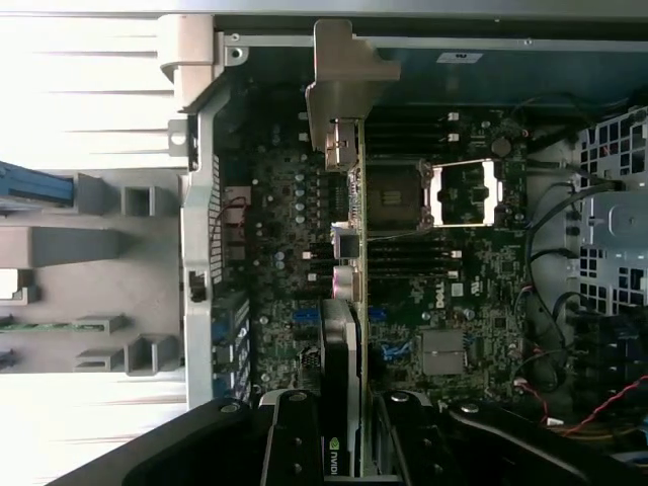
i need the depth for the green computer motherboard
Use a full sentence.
The distance between the lens and the green computer motherboard is 15.9 in.

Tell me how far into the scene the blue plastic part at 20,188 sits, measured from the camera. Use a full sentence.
The range from the camera to the blue plastic part at 20,188 is 11.9 in.

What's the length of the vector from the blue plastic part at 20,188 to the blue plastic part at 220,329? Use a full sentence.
Measured in 3D, the distance from the blue plastic part at 20,188 to the blue plastic part at 220,329 is 7.4 in.

